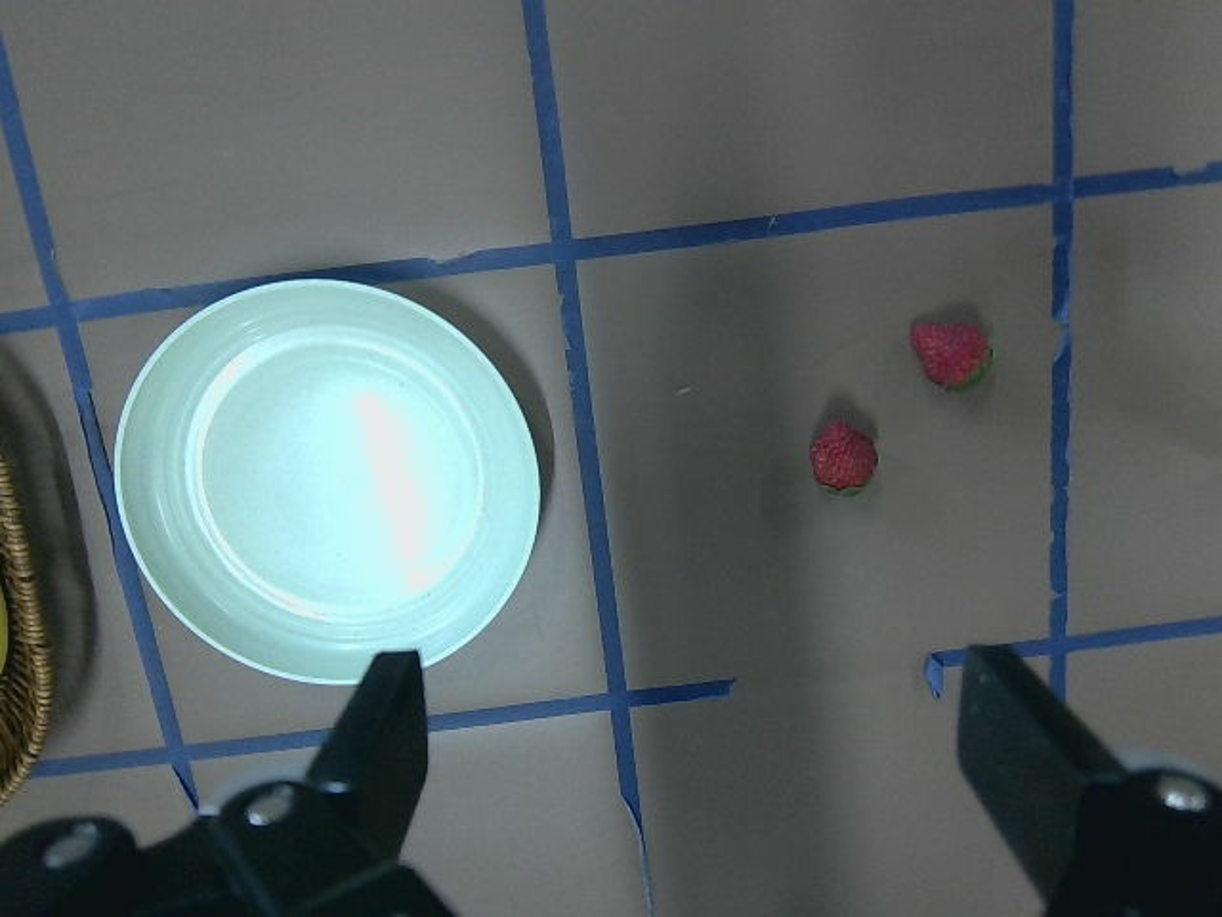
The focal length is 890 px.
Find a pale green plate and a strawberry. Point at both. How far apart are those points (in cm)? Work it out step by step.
Pale green plate: pixel (329, 467), depth ≈ 43.7 cm
Strawberry: pixel (957, 354), depth ≈ 41.3 cm
Gap across the image ≈ 30.3 cm
Depth gap = 43.7 − 41.3 = 2.4 cm
Total distance = √(gap across the image² + depth gap²) = √(30.3² + 2.4²) = 30.4 cm
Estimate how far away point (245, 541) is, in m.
0.44
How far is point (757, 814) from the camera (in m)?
0.50
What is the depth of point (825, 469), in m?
0.43
